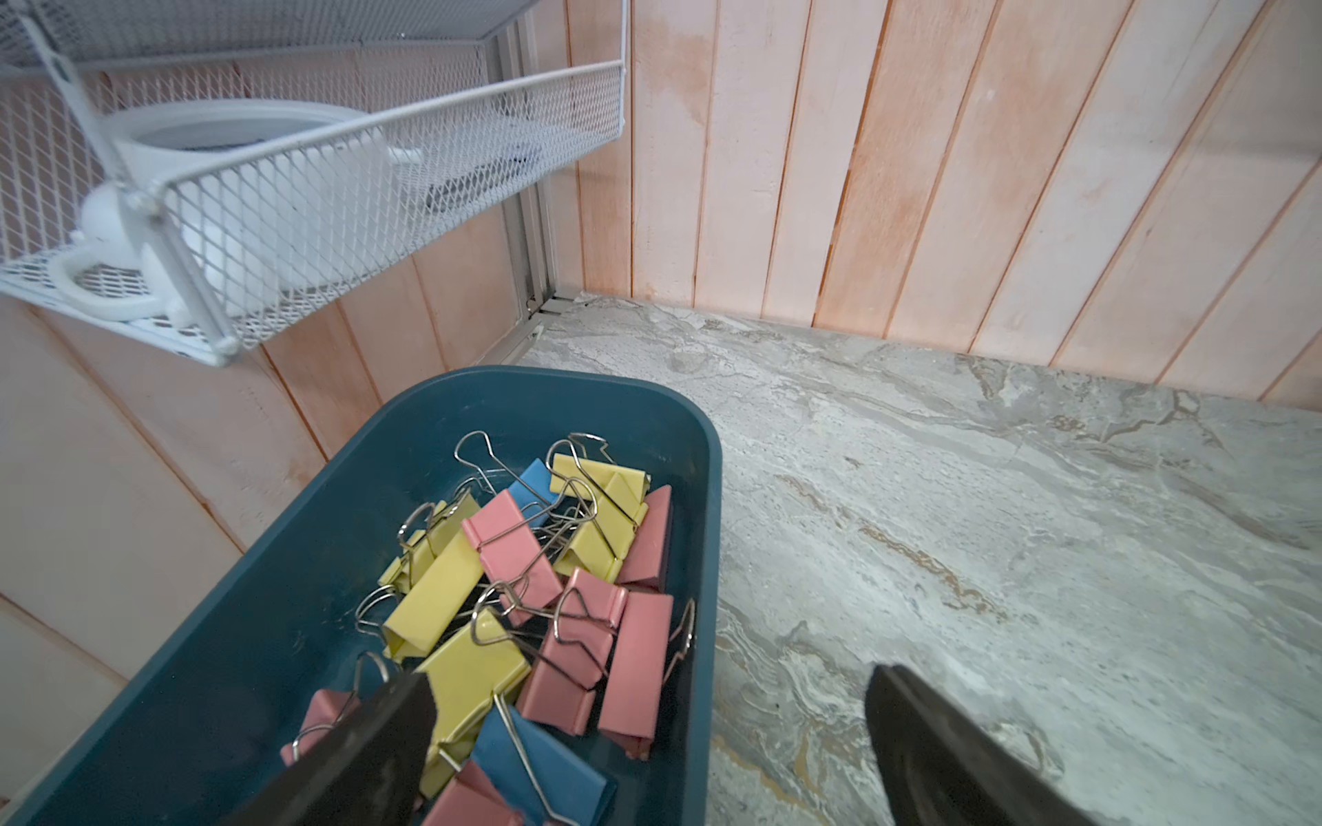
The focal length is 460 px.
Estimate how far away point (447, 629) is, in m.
0.203
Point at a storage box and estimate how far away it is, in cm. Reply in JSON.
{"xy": [214, 679], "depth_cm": 15.4}
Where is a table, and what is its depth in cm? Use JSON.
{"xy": [1002, 537], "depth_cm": 24.8}
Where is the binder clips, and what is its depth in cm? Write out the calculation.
Pixel: (500, 551)
Edge pixels: (484, 508), (541, 608)
Size in the image = sqrt((541 - 484)^2 + (608 - 508)^2) = 115 px
True size: about 5.0 cm
Distance from the camera = focal length * true size / size in the image = 460 * 5.0 / 115 = 20.0 cm
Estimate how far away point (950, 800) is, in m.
0.070
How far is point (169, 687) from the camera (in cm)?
14.1
